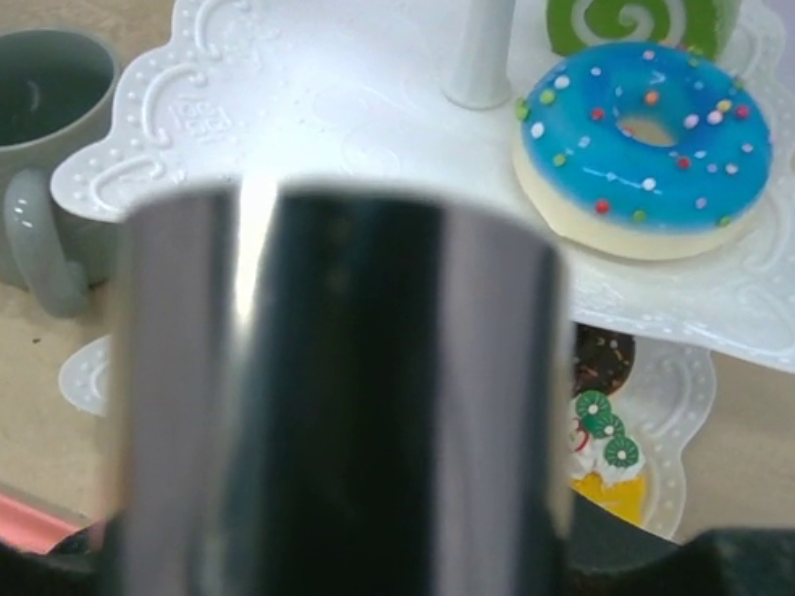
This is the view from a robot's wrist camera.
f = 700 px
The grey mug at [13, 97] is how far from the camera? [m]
0.344 meters
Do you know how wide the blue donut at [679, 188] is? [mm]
62 millimeters
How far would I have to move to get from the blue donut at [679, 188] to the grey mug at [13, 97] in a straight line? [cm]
31.6 centimeters
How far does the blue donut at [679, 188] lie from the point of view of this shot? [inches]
6.8 inches
